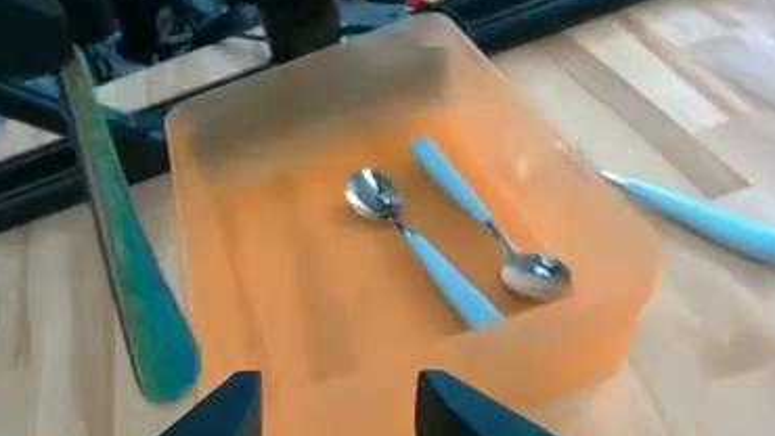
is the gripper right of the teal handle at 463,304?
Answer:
No.
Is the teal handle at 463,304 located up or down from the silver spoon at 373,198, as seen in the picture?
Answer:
Down.
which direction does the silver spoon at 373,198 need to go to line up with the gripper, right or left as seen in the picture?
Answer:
Left.
